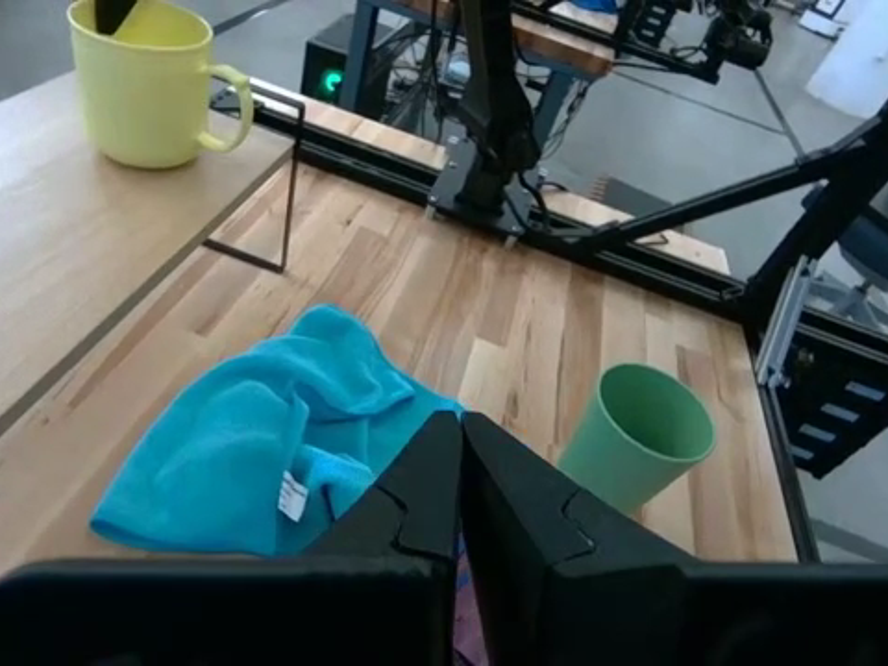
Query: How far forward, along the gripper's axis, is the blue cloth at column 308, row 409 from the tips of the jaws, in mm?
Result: 276 mm.
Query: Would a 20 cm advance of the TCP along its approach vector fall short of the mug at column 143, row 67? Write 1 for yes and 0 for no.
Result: 1
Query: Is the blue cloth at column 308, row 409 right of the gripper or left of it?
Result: Left.
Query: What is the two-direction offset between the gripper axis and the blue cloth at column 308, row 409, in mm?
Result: 84 mm to the left, then 133 mm down.
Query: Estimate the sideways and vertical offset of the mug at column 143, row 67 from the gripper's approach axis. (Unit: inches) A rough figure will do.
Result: 7 in to the left, then 3 in up.
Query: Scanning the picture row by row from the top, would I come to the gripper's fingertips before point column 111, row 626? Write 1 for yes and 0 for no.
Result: 1.
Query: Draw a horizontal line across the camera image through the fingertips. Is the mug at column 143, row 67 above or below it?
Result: Above.
